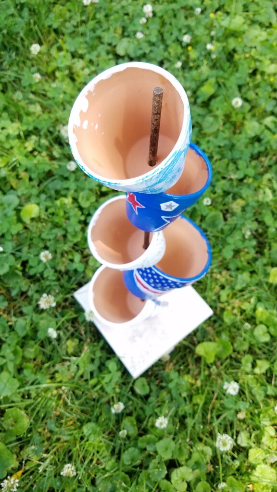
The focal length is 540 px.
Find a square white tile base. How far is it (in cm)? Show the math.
Pixel: (153, 328)
Endpoints: (109, 343), (210, 309)
Size in pixels = √((210 − 109)² + (343 − 309)²) = 107 px
Physical size ≈ 11.1 cm
Depth = focal length × physical size ÷ size in pixels = 540 × 11.1 ÷ 107 = 56.0 cm
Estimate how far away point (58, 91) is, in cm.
68.2
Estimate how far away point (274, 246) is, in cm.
63.2
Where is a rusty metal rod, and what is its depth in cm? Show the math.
Pixel: (154, 136)
Endpoints: (144, 248), (158, 87)
Size in pixels = √((158 − 144)² + (248 − 87)²) = 162 px
Physical size ≈ 9.2 cm
Depth = focal length × physical size ÷ size in pixels = 540 × 9.2 ÷ 162 = 30.7 cm
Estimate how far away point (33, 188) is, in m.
0.637
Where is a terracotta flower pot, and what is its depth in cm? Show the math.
Pixel: (129, 128)
Endpoints: (126, 63), (134, 190)
Size in pixels = √((134 − 126)² + (190 − 63)²) = 127 px
Physical size ≈ 7.8 cm
Depth = focal length × physical size ÷ size in pixels = 540 × 7.8 ÷ 127 = 33.2 cm
